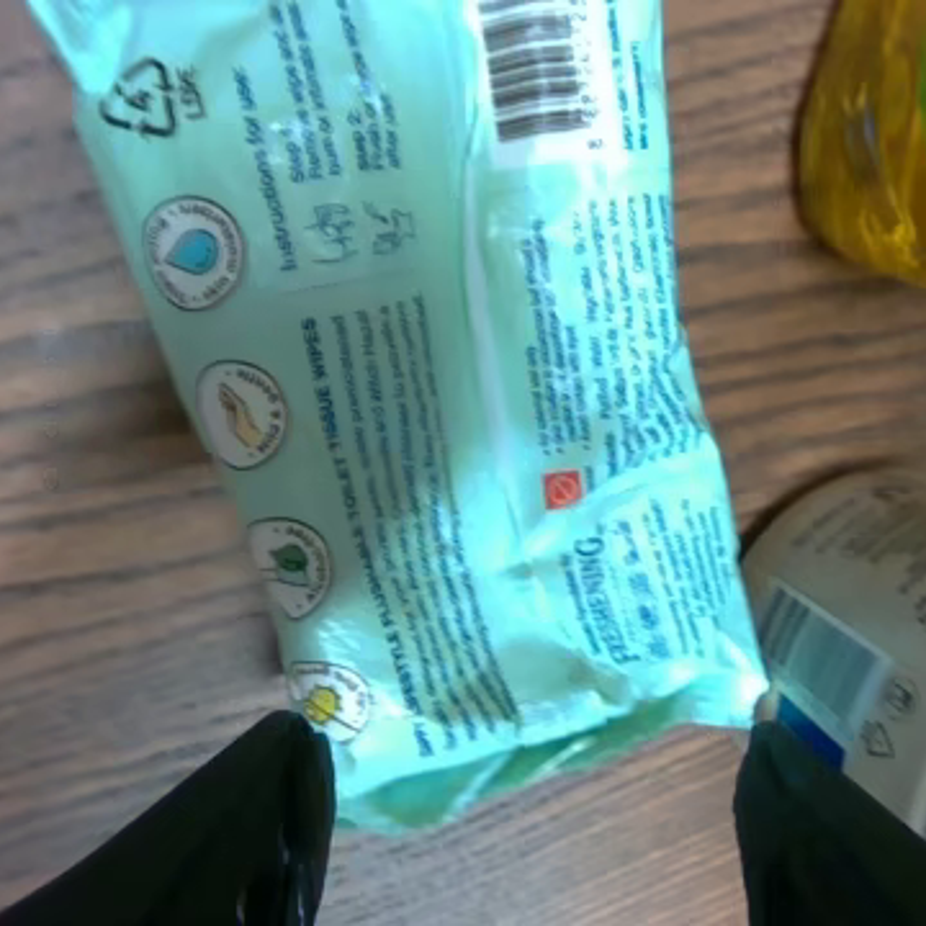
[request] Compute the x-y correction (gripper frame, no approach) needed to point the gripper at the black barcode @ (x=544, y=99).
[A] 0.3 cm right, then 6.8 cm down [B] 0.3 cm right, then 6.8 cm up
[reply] [B]
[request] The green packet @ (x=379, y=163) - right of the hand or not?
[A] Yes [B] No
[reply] [B]
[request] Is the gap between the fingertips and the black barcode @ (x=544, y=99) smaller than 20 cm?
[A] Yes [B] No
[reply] [A]
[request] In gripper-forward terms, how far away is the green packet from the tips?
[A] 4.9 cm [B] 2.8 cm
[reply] [B]
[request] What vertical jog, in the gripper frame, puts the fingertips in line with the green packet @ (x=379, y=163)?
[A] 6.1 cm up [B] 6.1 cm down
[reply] [A]
